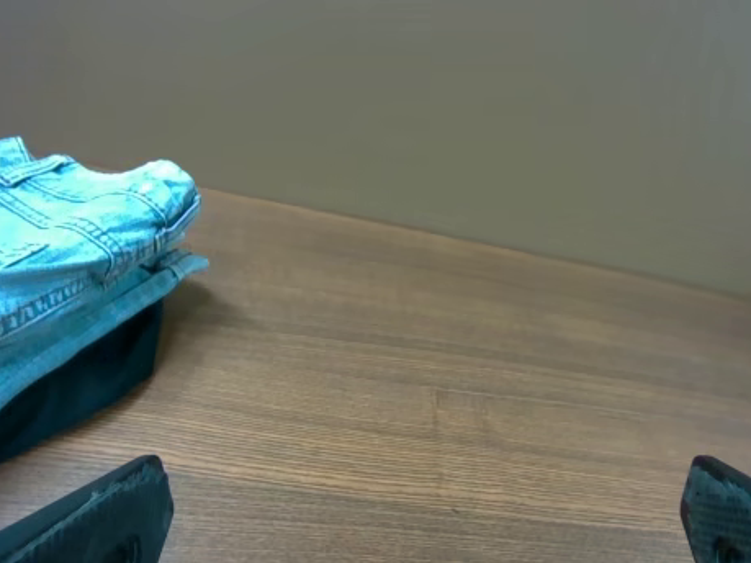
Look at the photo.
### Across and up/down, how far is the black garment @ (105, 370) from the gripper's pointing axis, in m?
left: 0.188 metres, down: 0.100 metres

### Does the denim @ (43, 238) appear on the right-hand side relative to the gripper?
no

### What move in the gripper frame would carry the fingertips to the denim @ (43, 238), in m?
left: 0.219 metres, down: 0.029 metres, forward: 0.209 metres

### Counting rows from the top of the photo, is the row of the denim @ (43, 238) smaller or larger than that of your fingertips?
smaller

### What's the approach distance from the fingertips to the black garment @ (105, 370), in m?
0.182 metres

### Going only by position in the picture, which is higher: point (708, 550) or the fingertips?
the fingertips

